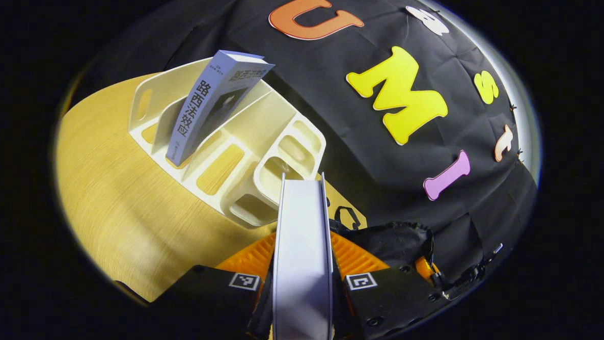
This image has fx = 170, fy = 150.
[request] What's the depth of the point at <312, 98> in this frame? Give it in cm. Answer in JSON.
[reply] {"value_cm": 49.4}
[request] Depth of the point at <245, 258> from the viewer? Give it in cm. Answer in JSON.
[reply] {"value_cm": 9.2}
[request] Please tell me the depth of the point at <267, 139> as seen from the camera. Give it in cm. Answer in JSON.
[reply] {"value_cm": 40.0}
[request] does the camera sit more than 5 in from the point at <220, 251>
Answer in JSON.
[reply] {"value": true}
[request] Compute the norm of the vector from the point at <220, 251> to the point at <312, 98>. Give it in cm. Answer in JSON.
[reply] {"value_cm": 54.2}
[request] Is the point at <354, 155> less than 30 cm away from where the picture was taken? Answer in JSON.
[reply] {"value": false}
